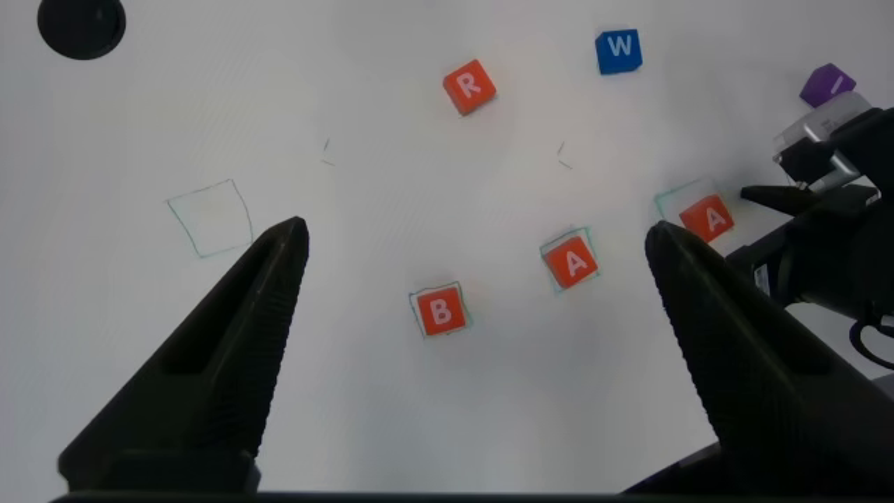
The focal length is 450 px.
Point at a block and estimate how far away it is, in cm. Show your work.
Position in the image: (470, 88)
Opposite edges: (451, 98), (487, 76)
Span in the image = sqrt((487 - 451)**2 + (98 - 76)**2) = 42 px
Real span ~ 3.2 cm
Depth = focal length * real span / span in the image = 450 * 3.2 / 42 = 34.3 cm
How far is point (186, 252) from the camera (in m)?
0.33
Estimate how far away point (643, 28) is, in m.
0.37
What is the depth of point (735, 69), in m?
0.38
